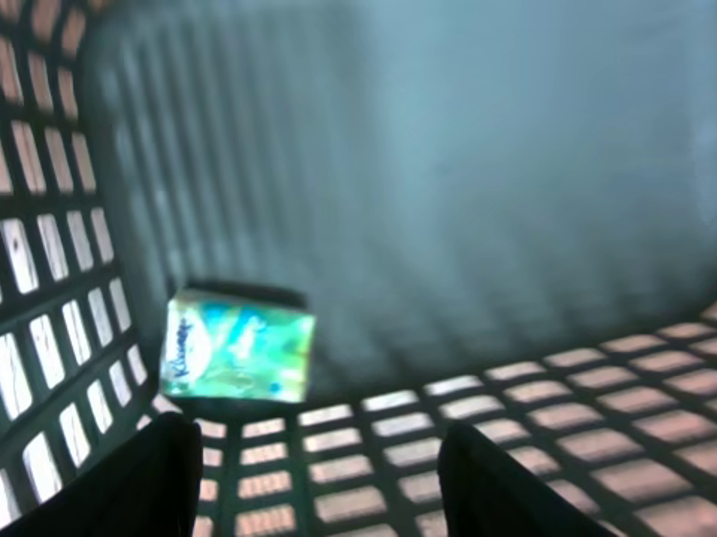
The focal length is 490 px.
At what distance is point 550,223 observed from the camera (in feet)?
0.978

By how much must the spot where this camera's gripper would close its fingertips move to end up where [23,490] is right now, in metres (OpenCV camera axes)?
(-0.093, 0.034, 0.044)

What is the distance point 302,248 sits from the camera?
269 mm

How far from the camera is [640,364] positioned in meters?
0.265

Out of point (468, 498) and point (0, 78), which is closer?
point (468, 498)

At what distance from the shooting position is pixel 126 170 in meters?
0.244

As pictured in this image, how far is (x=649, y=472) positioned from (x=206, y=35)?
279mm

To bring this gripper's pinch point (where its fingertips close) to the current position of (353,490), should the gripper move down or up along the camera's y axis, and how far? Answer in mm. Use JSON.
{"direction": "down", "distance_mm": 59}

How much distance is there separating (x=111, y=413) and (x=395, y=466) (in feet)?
0.413

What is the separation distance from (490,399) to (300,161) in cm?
16.0

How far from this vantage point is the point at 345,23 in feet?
0.847

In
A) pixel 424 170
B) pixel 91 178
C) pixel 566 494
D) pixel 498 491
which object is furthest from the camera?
pixel 424 170

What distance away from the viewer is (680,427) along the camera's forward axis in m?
0.215

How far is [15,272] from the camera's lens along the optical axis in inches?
6.08

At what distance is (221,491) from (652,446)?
182 millimetres

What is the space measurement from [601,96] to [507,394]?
7.12 inches

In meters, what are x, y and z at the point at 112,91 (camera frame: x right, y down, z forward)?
(-0.126, -0.091, 0.237)

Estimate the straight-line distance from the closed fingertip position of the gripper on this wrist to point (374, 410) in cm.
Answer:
16.9

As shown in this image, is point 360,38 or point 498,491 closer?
point 498,491

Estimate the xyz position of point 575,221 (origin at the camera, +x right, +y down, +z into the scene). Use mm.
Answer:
(129, -28, 301)

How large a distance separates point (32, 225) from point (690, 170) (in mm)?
351

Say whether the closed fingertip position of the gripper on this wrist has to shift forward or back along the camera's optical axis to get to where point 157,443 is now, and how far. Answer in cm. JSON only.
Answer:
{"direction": "back", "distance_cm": 1.8}

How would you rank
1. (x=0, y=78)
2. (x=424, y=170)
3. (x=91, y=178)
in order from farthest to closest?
(x=424, y=170), (x=91, y=178), (x=0, y=78)

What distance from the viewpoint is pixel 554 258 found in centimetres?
30.2

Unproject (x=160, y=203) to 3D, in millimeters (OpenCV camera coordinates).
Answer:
(-105, -35, 250)

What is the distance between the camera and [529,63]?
28.2cm
